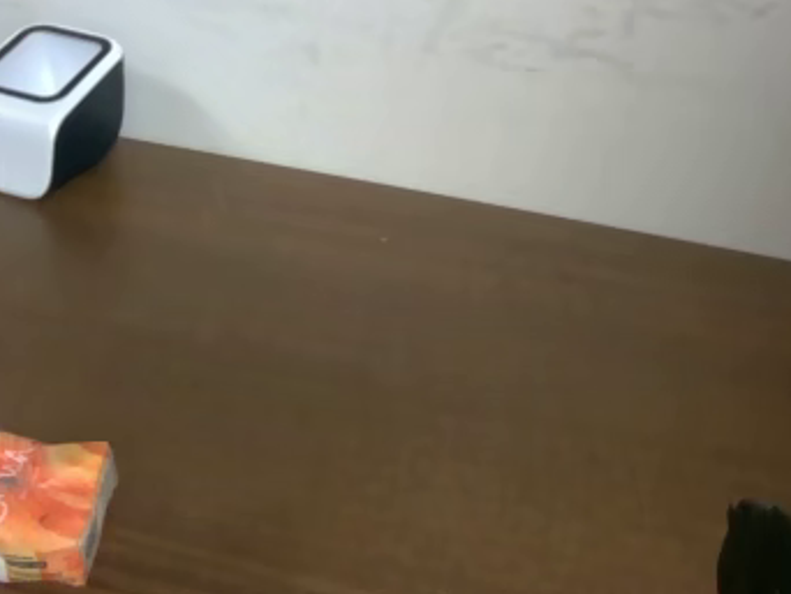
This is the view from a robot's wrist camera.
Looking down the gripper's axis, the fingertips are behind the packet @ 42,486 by 0.14 metres.
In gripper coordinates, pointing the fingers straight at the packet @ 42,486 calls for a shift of 0.11 metres to the left and 0.12 metres down.
